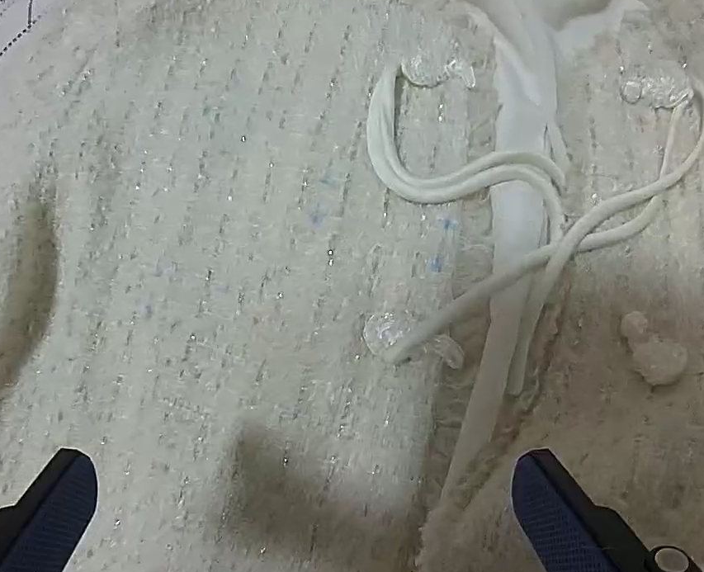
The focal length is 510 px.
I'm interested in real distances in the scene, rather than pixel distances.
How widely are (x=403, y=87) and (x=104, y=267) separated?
14.5 cm

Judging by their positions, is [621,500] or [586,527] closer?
[586,527]

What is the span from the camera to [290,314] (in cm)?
17.8

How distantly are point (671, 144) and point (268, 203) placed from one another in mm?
162

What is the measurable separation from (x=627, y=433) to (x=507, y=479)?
0.045 m

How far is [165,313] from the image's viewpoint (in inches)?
7.36

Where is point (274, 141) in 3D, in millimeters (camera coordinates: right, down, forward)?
(-30, -58, 196)

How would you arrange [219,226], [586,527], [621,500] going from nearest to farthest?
[586,527]
[621,500]
[219,226]

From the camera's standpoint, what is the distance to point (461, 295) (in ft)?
0.554

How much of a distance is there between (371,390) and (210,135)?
0.407ft

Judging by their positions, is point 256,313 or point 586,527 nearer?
point 586,527

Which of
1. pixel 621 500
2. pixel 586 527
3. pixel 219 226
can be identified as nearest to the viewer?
pixel 586 527

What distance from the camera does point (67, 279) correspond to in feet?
0.654

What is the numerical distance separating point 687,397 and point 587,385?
40 millimetres

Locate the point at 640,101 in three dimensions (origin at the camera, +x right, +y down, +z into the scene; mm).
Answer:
(118, -75, 171)

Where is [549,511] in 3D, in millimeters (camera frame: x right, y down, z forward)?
(43, 47, 95)

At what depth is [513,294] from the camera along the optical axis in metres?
0.165

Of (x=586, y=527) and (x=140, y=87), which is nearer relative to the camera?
(x=586, y=527)

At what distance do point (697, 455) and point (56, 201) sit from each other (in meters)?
0.285

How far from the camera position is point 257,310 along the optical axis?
18.0cm

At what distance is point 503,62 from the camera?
0.186m

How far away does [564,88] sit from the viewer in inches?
7.04

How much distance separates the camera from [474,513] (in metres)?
0.147
